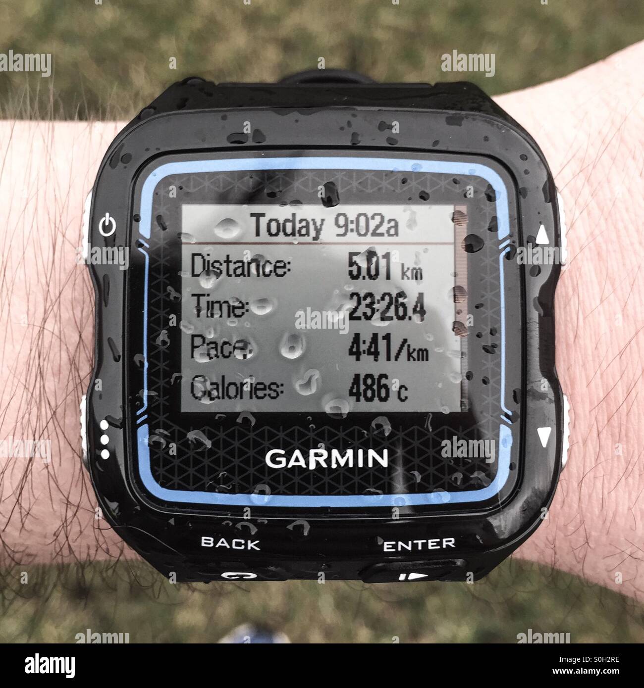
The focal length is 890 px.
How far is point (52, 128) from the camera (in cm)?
11.0
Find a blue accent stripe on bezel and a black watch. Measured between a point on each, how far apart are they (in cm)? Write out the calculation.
Blue accent stripe on bezel: pixel (321, 164), depth ≈ 9.0 cm
Black watch: pixel (326, 331), depth ≈ 9.0 cm
Gap across the image ≈ 1.7 cm
Depth gap = 9.0 - 9.0 = 0.0 cm
Total distance = sqrt(gap across the image^2 + depth gap^2) = sqrt(1.7^2 + 0.0^2) = 1.7 cm
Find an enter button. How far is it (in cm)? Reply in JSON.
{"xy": [415, 571], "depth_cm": 9.1}
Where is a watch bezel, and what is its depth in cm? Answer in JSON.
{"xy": [328, 137], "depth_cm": 9.0}
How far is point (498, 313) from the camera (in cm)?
9.0
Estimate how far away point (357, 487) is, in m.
0.09
